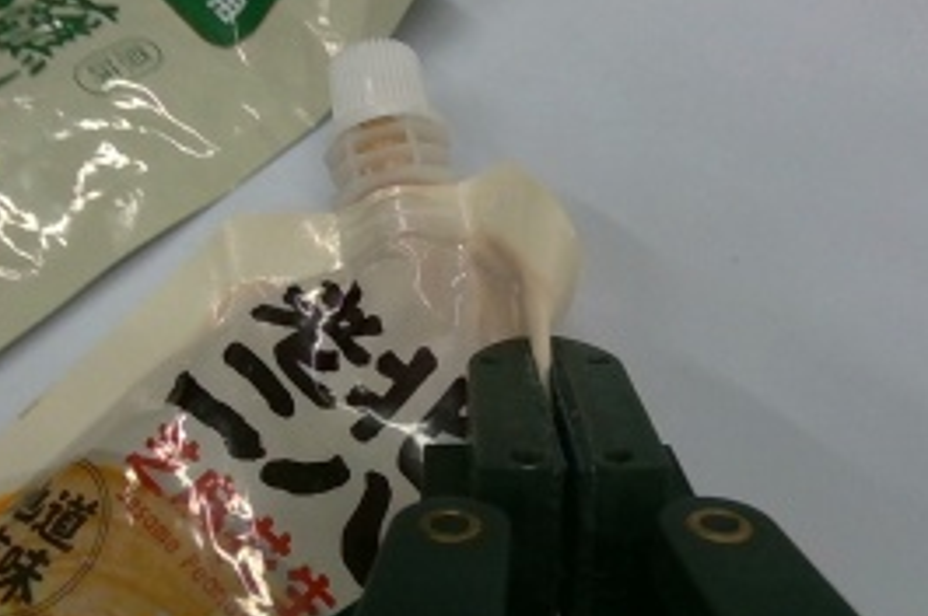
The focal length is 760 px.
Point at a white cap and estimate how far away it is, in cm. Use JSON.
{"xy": [376, 89], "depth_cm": 11.4}
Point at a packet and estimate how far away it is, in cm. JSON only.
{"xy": [12, 92], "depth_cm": 14.4}
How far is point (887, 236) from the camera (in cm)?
14.1
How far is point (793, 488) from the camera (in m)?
0.123
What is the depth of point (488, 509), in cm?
7.3
